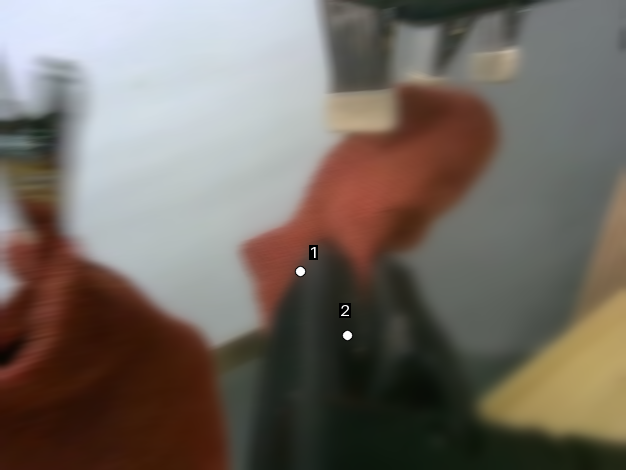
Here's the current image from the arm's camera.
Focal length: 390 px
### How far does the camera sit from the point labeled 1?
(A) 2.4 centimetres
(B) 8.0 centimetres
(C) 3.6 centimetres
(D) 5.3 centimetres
(B) 8.0 centimetres

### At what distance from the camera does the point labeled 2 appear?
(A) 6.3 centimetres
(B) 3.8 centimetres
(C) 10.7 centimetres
(A) 6.3 centimetres

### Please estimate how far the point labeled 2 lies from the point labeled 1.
2.0 centimetres

